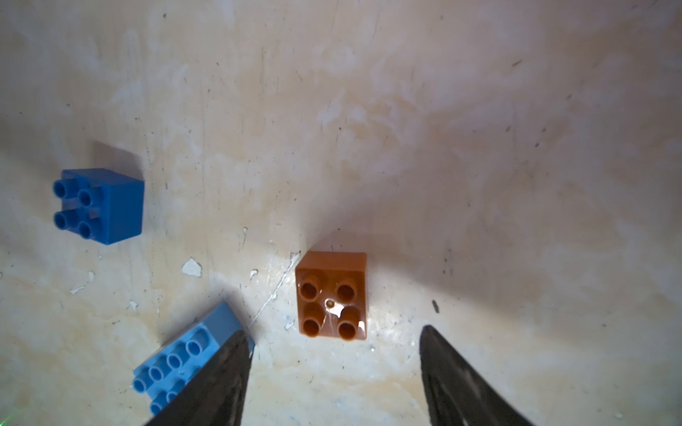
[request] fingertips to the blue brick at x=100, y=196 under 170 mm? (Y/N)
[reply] Y
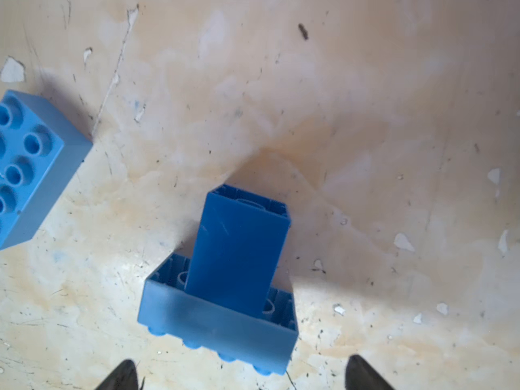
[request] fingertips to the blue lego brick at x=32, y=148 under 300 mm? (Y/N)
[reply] Y
